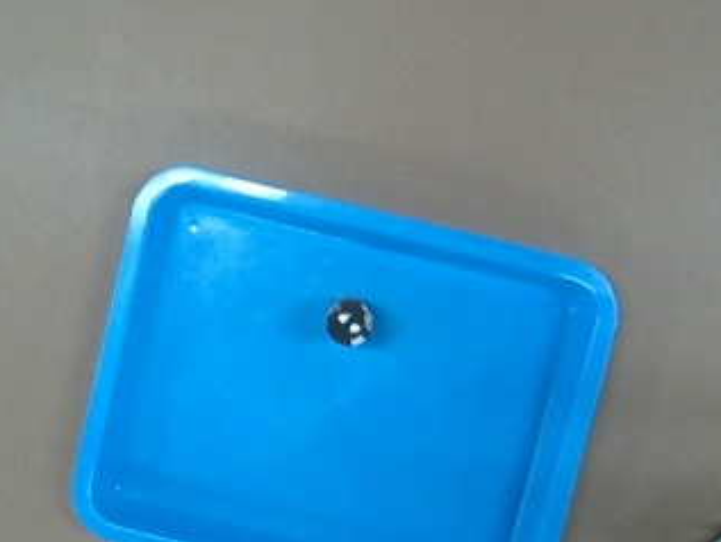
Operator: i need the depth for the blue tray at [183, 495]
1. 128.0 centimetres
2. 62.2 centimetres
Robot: 2
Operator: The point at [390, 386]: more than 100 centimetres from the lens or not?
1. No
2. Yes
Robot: 1
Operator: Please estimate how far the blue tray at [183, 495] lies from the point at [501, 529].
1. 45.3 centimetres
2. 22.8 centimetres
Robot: 2
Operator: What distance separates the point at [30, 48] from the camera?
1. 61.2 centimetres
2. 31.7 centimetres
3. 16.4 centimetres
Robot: 1
